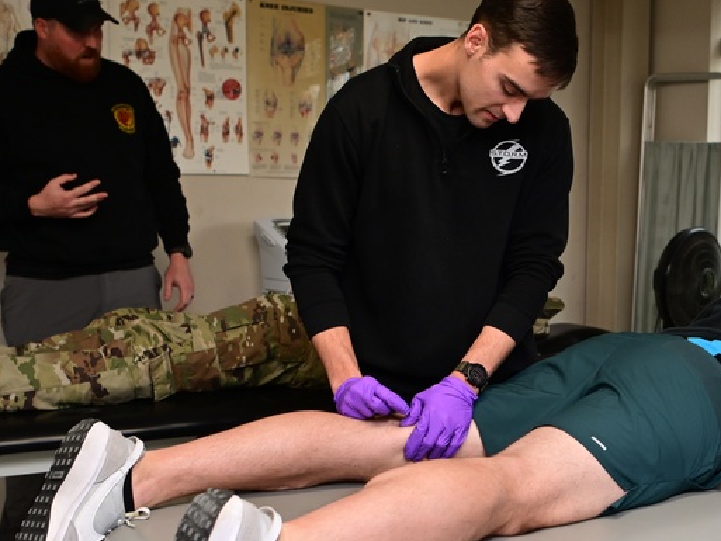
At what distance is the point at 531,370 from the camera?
1.98 meters

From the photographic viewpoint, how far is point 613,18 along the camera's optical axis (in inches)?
180

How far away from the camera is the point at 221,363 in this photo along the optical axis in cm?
256

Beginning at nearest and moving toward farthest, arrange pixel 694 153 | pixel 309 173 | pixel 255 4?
pixel 309 173, pixel 255 4, pixel 694 153

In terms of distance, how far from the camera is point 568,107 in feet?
15.1

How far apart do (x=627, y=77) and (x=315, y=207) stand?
117 inches

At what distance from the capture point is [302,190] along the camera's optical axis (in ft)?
6.34

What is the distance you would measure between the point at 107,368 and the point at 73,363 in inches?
2.8

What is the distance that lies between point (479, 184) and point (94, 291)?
142cm

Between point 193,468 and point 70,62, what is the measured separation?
1.57m

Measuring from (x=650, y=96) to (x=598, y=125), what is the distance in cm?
24

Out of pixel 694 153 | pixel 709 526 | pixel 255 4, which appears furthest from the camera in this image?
pixel 694 153

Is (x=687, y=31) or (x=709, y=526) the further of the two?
(x=687, y=31)

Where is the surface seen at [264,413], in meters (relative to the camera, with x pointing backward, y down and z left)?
(-2.37, 0.30, 0.20)

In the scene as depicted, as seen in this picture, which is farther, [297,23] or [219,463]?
[297,23]

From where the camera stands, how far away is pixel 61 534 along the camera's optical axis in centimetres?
153

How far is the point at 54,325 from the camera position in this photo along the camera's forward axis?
9.72 feet

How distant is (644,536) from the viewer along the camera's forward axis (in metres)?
1.57

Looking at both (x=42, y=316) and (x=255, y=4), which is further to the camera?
(x=255, y=4)

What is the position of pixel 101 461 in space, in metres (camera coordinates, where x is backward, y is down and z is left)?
(-1.60, 0.27, 0.36)

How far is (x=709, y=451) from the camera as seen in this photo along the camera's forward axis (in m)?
1.75

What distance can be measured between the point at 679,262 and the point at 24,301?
6.11 feet

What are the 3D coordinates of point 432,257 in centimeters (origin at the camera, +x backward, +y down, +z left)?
(-189, -2, -12)
